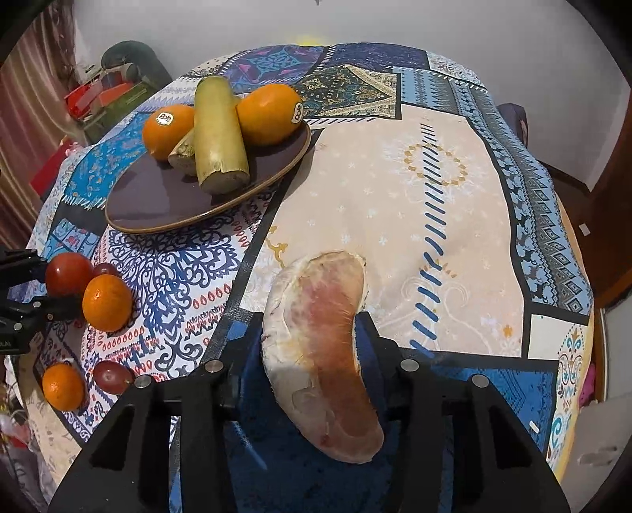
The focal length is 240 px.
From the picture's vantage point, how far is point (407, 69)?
0.944 ft

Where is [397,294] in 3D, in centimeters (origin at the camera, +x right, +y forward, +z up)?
(4.5, 11.8, -1.7)

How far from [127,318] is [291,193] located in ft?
0.446

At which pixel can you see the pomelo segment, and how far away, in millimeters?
(320,347), 99 millimeters

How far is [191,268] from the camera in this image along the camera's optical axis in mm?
136

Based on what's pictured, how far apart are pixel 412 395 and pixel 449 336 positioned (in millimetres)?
57

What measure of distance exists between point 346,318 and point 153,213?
16.0 centimetres

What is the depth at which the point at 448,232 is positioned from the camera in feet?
0.432

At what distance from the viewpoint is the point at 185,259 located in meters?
0.139

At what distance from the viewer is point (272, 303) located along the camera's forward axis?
108 mm

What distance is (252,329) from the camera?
0.101 meters

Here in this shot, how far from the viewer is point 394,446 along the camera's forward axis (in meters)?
0.080

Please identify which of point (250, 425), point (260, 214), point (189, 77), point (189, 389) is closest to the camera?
point (189, 389)

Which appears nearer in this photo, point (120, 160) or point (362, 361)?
point (362, 361)

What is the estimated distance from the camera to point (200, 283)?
13.0 cm

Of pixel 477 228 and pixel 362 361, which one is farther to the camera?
pixel 477 228

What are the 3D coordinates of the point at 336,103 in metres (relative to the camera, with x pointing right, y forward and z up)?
(0.034, 0.257, 0.197)

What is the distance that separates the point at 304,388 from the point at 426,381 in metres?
0.048
